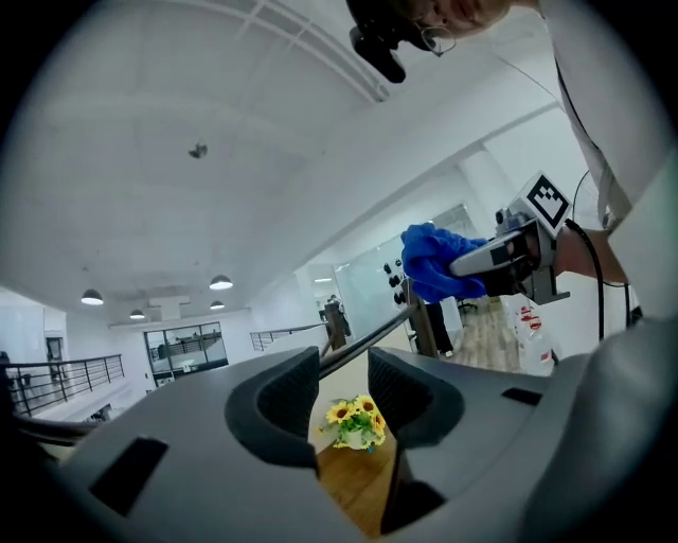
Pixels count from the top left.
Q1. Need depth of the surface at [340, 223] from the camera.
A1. 211.3 centimetres

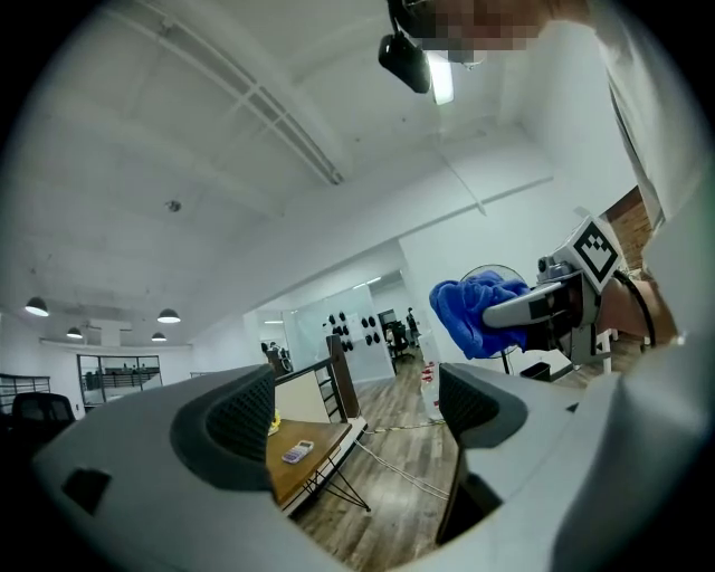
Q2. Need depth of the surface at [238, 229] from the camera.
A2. 284.1 centimetres

